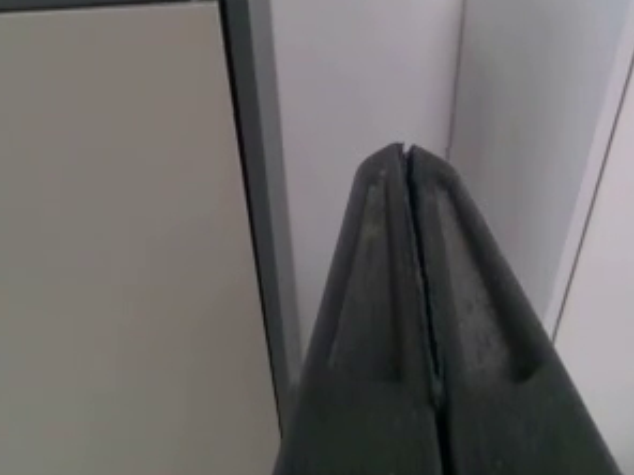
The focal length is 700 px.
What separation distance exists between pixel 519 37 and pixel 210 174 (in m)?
0.156

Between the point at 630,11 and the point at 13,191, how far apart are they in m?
0.214

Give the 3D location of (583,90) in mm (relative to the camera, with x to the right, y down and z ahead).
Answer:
(96, -53, 243)

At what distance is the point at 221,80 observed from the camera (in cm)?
22.2

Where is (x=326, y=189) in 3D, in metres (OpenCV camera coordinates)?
(0.008, -0.035, 0.497)

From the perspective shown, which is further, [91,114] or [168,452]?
[168,452]

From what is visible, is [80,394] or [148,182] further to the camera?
[80,394]

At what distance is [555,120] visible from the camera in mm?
270

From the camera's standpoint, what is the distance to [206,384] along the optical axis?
1.095 feet

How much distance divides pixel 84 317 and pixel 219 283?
6.0cm

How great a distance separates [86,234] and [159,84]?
7.2 centimetres

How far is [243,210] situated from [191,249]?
0.028 m

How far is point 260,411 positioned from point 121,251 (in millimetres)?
127

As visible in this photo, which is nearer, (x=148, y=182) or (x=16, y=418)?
(x=148, y=182)

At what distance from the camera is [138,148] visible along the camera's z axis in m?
0.239

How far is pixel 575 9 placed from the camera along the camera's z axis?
24.2 centimetres

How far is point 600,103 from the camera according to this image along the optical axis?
23.0cm

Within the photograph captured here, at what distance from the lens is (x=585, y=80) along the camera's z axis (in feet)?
0.787

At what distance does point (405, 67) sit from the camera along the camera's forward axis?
426 millimetres

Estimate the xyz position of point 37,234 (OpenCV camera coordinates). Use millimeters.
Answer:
(-103, -1, 263)

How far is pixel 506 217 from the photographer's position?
1.137ft
